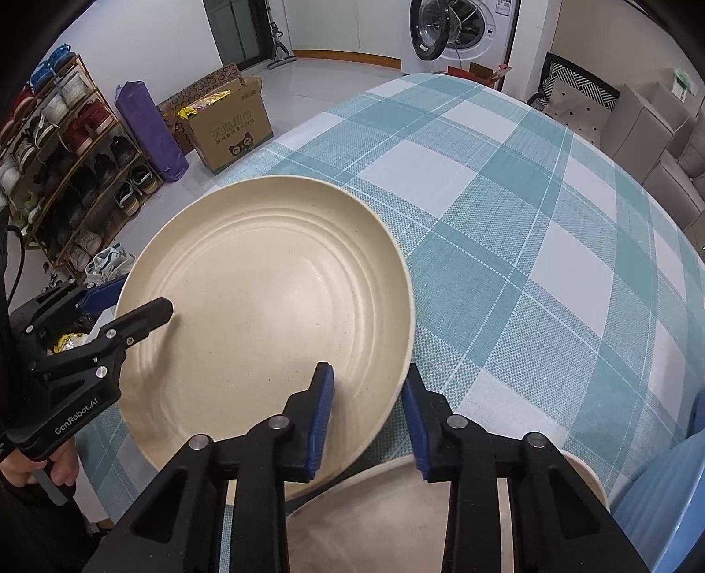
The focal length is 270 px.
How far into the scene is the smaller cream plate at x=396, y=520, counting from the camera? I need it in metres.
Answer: 0.100 m
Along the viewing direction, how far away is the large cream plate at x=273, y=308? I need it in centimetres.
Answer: 15.1 cm
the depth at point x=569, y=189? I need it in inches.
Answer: 7.7 in
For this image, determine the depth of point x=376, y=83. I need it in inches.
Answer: 46.2 in
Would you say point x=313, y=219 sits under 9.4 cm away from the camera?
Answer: no
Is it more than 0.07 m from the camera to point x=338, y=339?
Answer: yes
